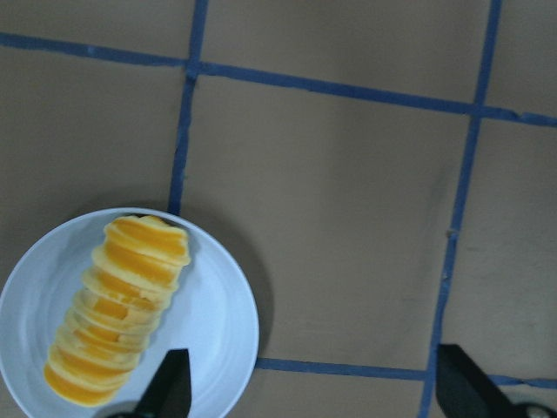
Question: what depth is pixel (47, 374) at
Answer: Looks like 30 cm.

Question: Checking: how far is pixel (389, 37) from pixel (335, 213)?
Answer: About 15 cm, straight-line.

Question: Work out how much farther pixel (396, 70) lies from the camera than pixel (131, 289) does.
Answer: It's 5 cm deeper.

